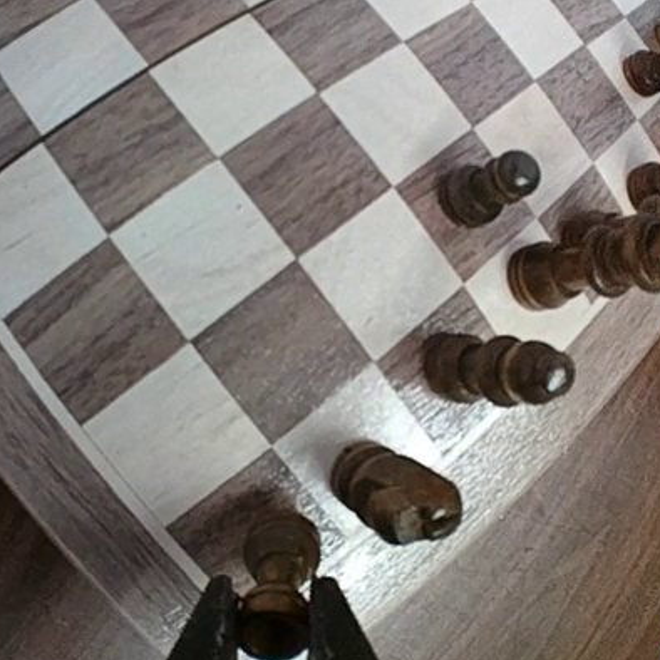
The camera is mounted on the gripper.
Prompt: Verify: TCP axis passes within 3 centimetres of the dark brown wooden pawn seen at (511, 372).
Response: No

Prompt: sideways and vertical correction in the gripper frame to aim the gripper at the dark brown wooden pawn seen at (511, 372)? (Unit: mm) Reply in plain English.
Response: In the gripper's frame, pointing the fingers straight at the dark brown wooden pawn seen at (511, 372) calls for a shift of 44 millimetres to the right and 35 millimetres up.

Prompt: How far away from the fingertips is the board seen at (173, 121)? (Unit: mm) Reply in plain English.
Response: The distance from the fingertips to the board seen at (173, 121) is 105 millimetres.

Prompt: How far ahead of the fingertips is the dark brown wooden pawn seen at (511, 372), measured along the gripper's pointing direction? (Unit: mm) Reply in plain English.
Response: The forward offset of the dark brown wooden pawn seen at (511, 372) from the gripper's fingertips along the gripper's pointing direction is 23 millimetres.

